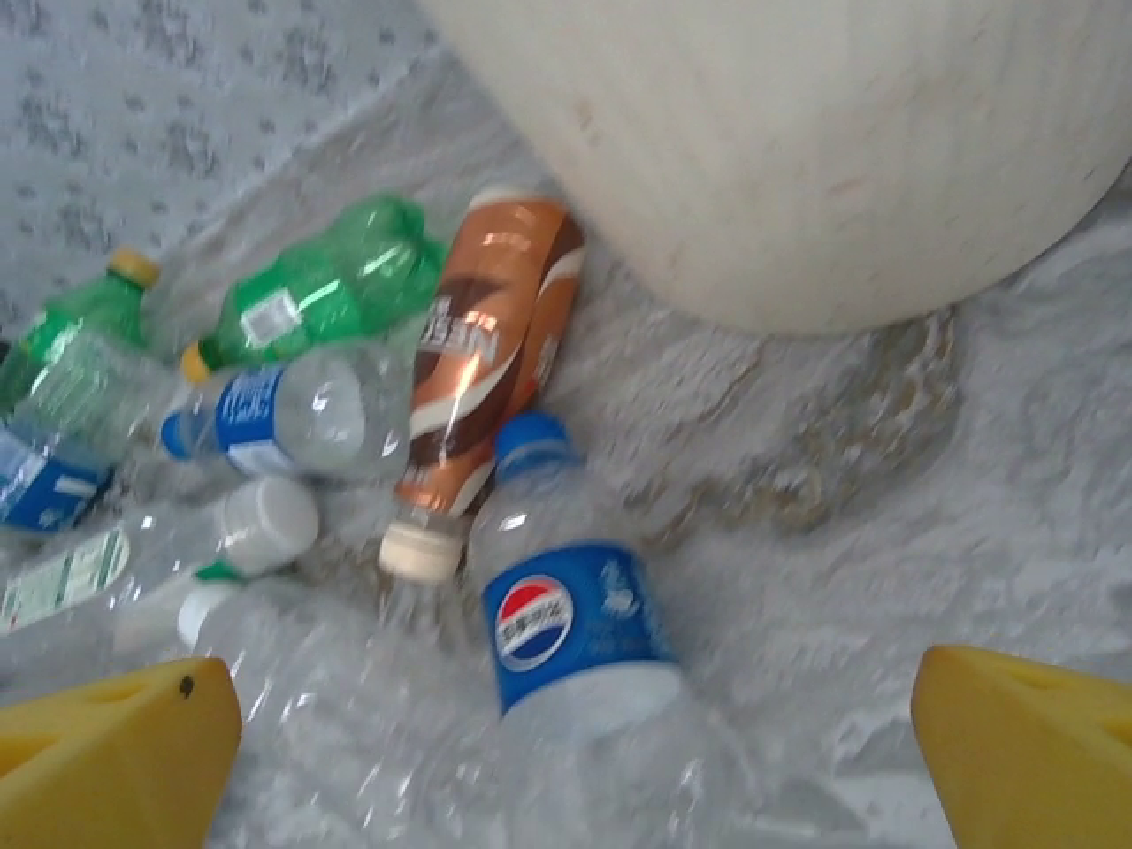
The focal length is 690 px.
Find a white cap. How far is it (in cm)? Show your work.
Location: (269, 517)
Opposite edges: (251, 481), (281, 564)
Span in pixels = √((281 - 251)² + (564 - 481)²) = 88 px
Real span ≈ 4.0 cm
Distance = focal length · real span / span in pixels = 690 · 4.0 / 88 = 31.4 cm
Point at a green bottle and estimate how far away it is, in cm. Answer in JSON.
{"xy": [351, 282], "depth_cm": 33.9}
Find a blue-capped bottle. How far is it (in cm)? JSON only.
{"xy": [614, 756], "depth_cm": 23.5}
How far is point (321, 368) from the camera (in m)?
0.30
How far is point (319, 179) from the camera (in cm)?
48.8
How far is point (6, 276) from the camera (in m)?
0.56
